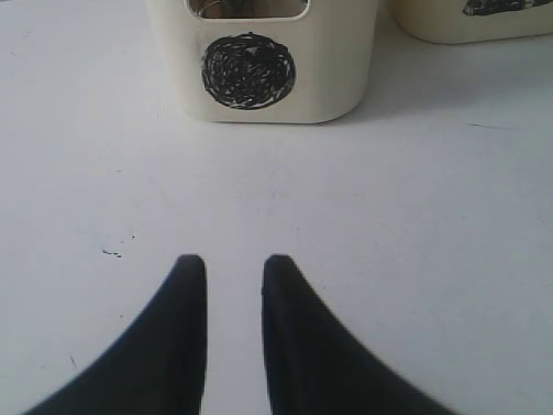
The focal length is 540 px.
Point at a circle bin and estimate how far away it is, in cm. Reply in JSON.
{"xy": [288, 61], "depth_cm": 37.7}
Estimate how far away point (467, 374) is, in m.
0.25
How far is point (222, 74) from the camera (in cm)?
39.2
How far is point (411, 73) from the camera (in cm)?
46.6
